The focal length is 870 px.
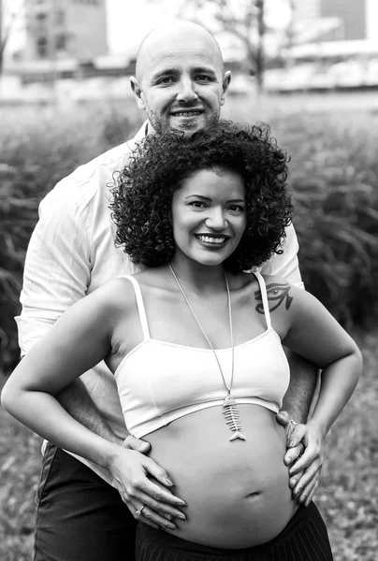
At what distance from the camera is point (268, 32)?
40.7 feet

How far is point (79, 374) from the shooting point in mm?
2455

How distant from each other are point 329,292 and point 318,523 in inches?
218

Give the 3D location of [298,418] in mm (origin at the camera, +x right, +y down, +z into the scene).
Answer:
(342, 430, 2697)

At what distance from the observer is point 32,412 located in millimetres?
2395

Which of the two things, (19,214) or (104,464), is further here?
(19,214)

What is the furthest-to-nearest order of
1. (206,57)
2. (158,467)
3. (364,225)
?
(364,225)
(206,57)
(158,467)

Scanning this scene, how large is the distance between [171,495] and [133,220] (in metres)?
0.79

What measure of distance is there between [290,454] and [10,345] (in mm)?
4286

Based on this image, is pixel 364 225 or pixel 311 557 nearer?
pixel 311 557

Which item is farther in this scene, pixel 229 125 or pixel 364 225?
pixel 364 225

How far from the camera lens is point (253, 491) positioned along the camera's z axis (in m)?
2.28

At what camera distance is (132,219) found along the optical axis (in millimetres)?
2531

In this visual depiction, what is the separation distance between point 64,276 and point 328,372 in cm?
88

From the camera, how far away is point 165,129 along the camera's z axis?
272 cm

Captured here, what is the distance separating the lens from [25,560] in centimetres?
425

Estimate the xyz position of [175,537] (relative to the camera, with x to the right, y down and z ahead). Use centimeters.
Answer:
(-4, 69, 234)

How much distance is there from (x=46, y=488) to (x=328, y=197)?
560cm

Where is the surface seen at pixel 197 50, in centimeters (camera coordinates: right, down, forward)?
(3, -74, 277)

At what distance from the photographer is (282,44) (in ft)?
41.9

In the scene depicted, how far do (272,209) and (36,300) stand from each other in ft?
2.58

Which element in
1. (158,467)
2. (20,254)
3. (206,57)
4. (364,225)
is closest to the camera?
(158,467)

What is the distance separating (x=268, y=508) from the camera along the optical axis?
90.4 inches
